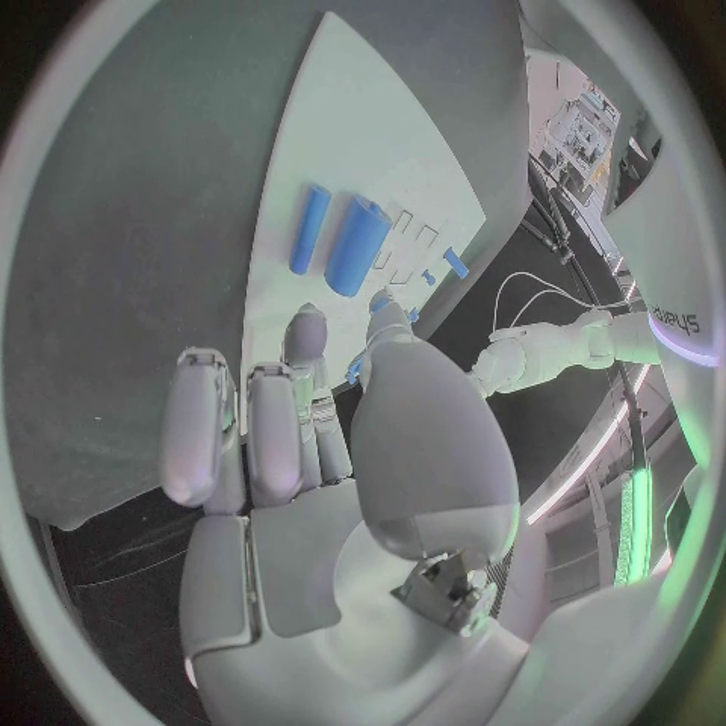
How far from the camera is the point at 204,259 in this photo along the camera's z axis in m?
0.10

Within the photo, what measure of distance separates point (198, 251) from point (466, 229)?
0.36m

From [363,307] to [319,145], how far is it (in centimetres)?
18.3

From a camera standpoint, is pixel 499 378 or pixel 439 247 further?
pixel 499 378

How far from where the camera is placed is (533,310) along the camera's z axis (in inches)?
23.05

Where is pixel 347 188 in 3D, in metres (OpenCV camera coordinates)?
(-0.007, -0.097, 0.123)

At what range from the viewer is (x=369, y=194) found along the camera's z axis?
0.14m

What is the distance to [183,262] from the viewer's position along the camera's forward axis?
0.295ft

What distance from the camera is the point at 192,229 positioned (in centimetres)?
8.2

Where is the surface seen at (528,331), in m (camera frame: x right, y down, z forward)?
(0.388, -0.054, 0.361)

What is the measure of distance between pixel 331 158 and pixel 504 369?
42.6cm

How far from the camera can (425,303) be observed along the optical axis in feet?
1.43

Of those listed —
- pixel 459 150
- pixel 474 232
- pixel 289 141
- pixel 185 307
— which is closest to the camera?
pixel 289 141

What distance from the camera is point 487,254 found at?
0.52 metres

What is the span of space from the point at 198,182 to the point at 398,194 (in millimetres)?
149

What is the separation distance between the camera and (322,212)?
0.12 metres

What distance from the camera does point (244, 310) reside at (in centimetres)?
14.9

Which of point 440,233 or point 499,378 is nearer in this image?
point 440,233

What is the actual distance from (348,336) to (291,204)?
0.662 ft

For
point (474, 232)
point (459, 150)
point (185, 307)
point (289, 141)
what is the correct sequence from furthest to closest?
point (474, 232) → point (459, 150) → point (185, 307) → point (289, 141)

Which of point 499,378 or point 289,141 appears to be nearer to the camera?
point 289,141

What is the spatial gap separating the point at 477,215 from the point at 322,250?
0.950 ft

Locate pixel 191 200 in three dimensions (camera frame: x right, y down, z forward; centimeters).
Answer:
(-8.5, -6.7, 7.2)
